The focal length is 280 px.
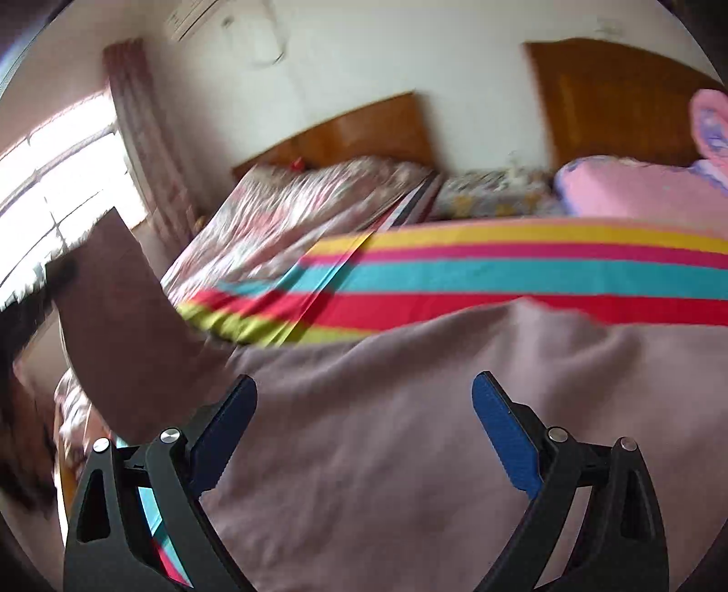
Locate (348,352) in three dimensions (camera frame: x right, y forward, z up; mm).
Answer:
(-16, 252, -46)

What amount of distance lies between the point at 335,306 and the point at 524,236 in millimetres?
272

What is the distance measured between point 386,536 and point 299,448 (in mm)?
101

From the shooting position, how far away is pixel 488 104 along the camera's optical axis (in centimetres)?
101.6

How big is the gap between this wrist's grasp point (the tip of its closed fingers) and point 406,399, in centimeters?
9.0

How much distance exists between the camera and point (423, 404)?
19.7 cm

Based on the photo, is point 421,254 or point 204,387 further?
point 421,254

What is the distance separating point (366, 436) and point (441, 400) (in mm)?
61

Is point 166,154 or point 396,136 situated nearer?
point 396,136

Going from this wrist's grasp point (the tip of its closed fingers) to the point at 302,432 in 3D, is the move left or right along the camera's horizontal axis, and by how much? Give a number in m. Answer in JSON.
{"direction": "left", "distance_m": 0.053}

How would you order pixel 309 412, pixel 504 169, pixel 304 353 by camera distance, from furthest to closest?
pixel 504 169
pixel 304 353
pixel 309 412

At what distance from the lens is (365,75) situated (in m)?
1.132

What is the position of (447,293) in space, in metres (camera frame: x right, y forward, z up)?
(0.091, 0.304, 0.010)

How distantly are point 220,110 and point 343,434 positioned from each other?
2289 mm

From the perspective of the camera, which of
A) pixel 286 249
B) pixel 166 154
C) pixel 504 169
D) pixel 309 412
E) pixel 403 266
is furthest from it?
pixel 166 154

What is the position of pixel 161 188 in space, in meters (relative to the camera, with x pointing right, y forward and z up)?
(-1.555, 1.593, 0.862)

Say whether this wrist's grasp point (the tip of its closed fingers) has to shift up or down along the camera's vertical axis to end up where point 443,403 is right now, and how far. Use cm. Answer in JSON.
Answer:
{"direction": "down", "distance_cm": 3.7}

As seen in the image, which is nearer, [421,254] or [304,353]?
[304,353]

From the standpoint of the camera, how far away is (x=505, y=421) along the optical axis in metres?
0.080

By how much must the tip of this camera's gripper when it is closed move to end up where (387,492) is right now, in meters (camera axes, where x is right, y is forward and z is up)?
(0.013, 0.025, -0.089)

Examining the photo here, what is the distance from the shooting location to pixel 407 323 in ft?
0.952

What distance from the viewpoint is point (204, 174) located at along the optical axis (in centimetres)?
201.4

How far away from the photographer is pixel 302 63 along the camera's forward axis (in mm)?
1167

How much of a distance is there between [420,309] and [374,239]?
0.685 ft

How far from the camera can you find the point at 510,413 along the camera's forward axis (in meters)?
0.079

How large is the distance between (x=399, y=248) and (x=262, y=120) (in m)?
1.748

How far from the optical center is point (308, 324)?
344 mm
